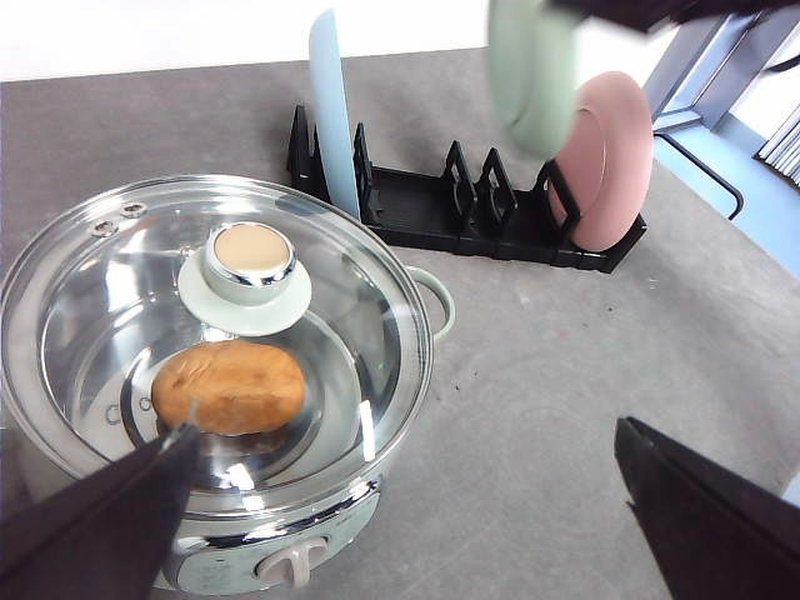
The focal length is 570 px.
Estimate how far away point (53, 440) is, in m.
0.267
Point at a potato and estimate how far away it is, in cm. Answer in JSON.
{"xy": [229, 388], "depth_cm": 35.5}
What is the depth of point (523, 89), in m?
0.446
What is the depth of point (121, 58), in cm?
67.7
